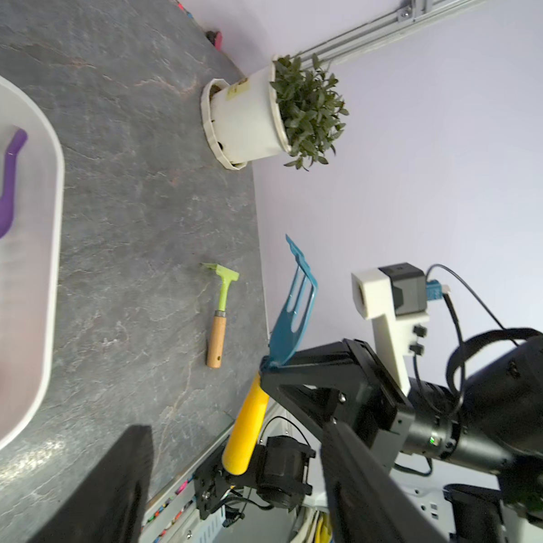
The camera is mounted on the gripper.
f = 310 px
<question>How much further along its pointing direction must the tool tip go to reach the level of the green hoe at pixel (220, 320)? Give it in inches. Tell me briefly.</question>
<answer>13.9 in.</answer>
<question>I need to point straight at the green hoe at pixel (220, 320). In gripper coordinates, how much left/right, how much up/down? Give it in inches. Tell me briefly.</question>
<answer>Move 0.7 in left and 8.4 in down.</answer>
